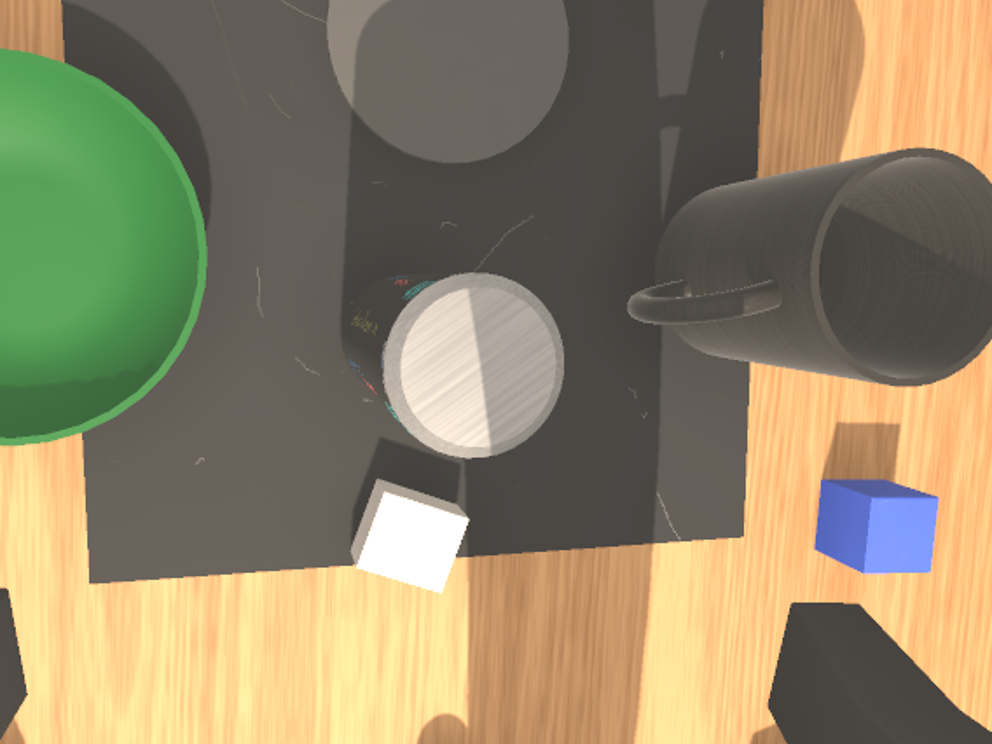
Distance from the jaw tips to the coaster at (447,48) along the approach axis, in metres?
0.289 metres

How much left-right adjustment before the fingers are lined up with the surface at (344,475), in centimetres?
left 3.1 centimetres

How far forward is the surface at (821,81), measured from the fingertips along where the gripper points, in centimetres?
32.4 centimetres

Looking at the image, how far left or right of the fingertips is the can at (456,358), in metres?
right 0.012 metres

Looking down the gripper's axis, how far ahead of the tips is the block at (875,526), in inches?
9.4 inches

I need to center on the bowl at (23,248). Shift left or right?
left

